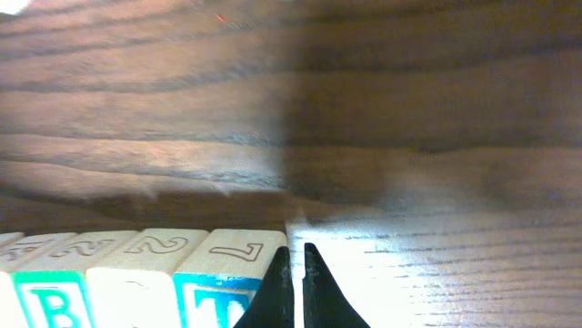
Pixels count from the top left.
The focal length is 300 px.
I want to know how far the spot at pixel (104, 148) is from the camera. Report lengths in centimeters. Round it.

From where the picture was taken, the spot at pixel (104, 148) is about 12 centimeters away.

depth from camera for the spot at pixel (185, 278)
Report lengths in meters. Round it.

Seen from the camera, the spot at pixel (185, 278) lies at a depth of 0.09 meters.

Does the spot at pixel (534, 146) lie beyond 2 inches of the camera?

Yes.

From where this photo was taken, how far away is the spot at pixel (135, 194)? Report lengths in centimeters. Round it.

Relative to the camera, the spot at pixel (135, 194) sits at a depth of 12 centimeters.

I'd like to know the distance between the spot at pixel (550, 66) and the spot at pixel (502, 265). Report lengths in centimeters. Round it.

A string stretched from the spot at pixel (550, 66) to the spot at pixel (502, 265) would measure 7 centimeters.

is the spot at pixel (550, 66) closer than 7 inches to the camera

Yes.

